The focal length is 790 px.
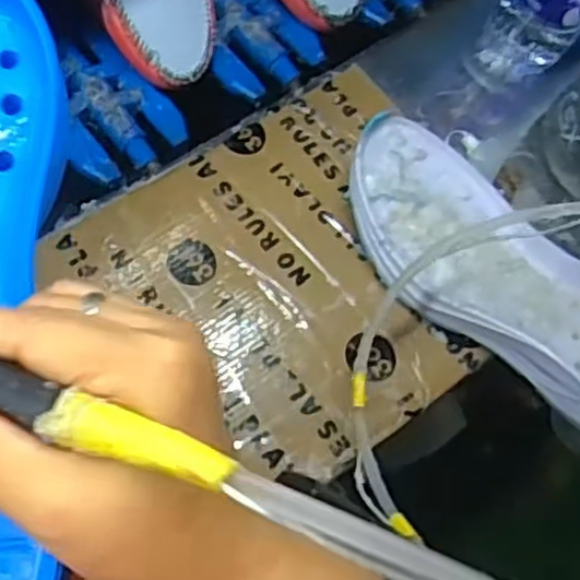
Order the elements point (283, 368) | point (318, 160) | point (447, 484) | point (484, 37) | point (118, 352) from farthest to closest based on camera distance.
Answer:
1. point (447, 484)
2. point (484, 37)
3. point (318, 160)
4. point (283, 368)
5. point (118, 352)

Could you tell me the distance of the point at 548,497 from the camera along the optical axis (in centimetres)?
137.1

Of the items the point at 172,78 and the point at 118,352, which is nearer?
the point at 118,352

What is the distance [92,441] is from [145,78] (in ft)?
1.552

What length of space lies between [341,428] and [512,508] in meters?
0.985

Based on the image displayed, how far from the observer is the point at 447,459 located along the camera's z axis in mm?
1452

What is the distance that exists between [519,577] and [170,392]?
1323 mm

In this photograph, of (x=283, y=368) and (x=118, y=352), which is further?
(x=283, y=368)

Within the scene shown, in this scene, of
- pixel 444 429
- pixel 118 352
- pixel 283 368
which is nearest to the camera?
pixel 118 352

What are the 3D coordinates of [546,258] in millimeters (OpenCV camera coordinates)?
(172, -22, 568)

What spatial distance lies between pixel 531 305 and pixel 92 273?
0.297m

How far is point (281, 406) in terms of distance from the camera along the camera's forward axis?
514 mm

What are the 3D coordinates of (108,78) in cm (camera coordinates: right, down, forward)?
(-14.6, -17.1, 62.4)

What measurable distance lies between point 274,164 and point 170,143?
96 millimetres

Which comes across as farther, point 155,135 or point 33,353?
point 155,135

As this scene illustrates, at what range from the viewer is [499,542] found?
4.626 ft

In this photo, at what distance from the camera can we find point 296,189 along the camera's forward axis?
0.575 m

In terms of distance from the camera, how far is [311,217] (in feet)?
1.871

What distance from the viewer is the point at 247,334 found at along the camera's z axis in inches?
20.87

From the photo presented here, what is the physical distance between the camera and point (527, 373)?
0.544m

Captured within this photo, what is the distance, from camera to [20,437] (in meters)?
0.202

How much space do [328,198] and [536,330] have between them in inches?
6.53

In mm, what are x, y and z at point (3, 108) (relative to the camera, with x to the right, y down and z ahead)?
(-117, -74, 312)
